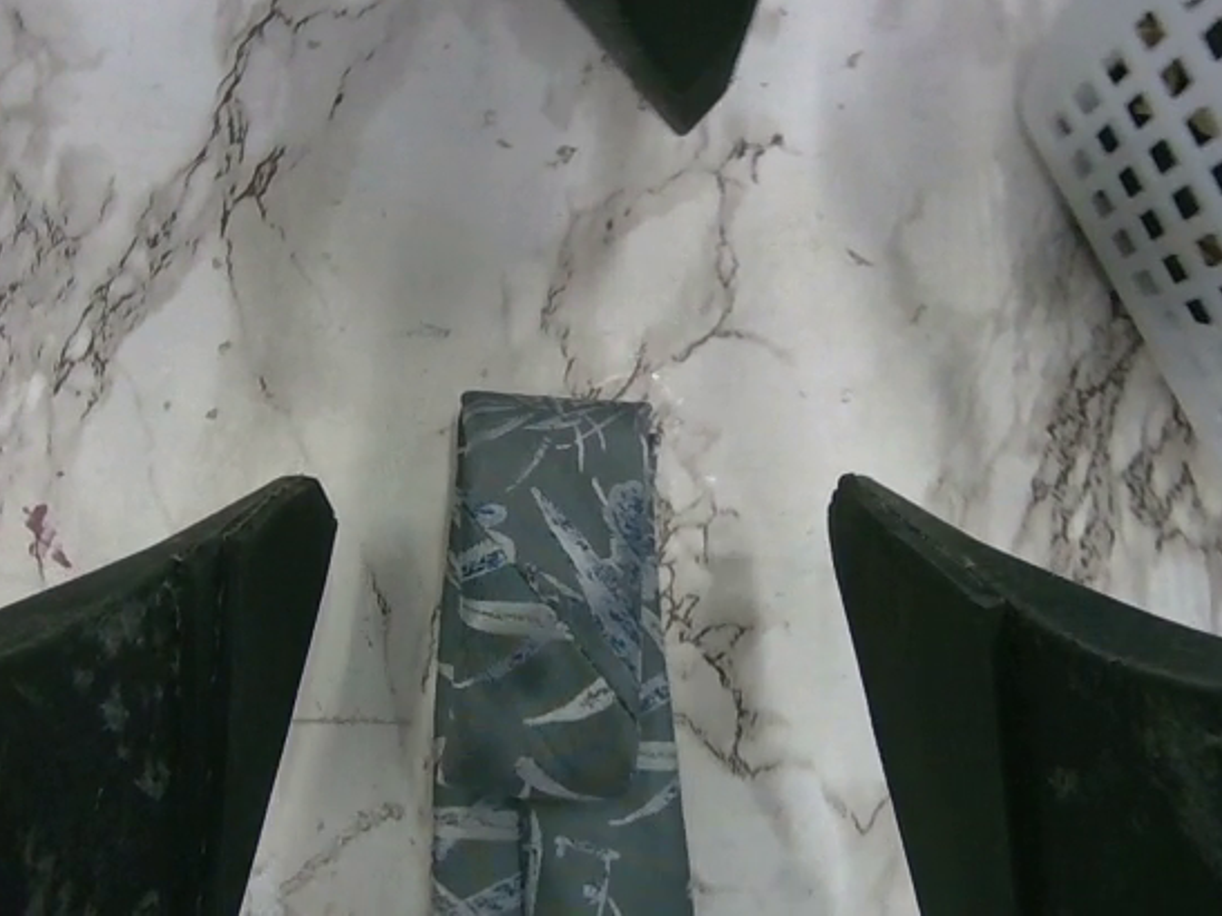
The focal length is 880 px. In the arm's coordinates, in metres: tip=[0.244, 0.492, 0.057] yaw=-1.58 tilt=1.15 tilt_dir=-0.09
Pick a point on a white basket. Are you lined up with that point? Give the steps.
White basket: at (1169, 88)
Spot straight below the gripper: (564, 511)
Gap right in the image ≈ 0.109 m
Gap up in the image ≈ 0.076 m
Image right, in the arm's axes = (cos(yaw), sin(yaw)) = (cos(-1.58), sin(-1.58)) = (-0.009, -1.000)
Image up, in the arm's axes = (-sin(yaw), cos(yaw)) = (1.000, -0.009)
Move = gap right × image right + gap up × image up = 0.109 × (-0.009, -1.000) + 0.076 × (1.000, -0.009) = (0.075, -0.110) m
New position = tip + move = (0.244, 0.492) + (0.075, -0.110) = (0.319, 0.382) m
Distance to move = √(0.075² + (-0.110)²) = 0.133 m
Lined up (within 0.02 m)? 0.133 ≥ 0.02, so no
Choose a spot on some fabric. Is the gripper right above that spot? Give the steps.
Fabric: at (559, 783)
Spot straight below the gripper: (564, 511)
Gap right in the image ≈ -0.001 m
Gap up in the image ≈ -0.047 m
Image right, in the arm's axes = (cos(yaw), sin(yaw)) = (cos(-1.58), sin(-1.58)) = (-0.009, -1.000)
Image up, in the arm's axes = (-sin(yaw), cos(yaw)) = (1.000, -0.009)
Move = gap right × image right + gap up × image up = -0.001 × (-0.009, -1.000) + (-0.047) × (1.000, -0.009) = (-0.047, 0.001) m
New position = tip + move = (0.244, 0.492) + (-0.047, 0.001) = (0.197, 0.493) m
Distance to move = √((-0.047)² + 0.001²) = 0.047 m
Lined up (within 0.02 m)? 0.047 ≥ 0.02, so no
